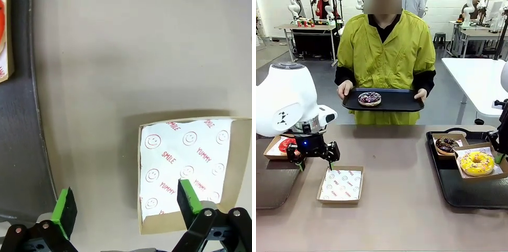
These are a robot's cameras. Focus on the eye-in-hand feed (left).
Q1. Please identify which of the spot at pixel (x=44, y=44) and the empty lined box located at (x=189, y=162) is nearest the camera.
A1. the spot at pixel (x=44, y=44)

Q2. What's the z-distance of the spot at pixel (x=78, y=194) from the camera? Roughly is fine.
A2. 0.23 metres

Q3. What's the camera's distance to the spot at pixel (x=143, y=27)? Roughly is fine.
A3. 0.18 metres

Q4. What is the direct line distance between the spot at pixel (x=78, y=194) and the empty lined box located at (x=189, y=162)? Roughly is fine.
A4. 0.15 metres

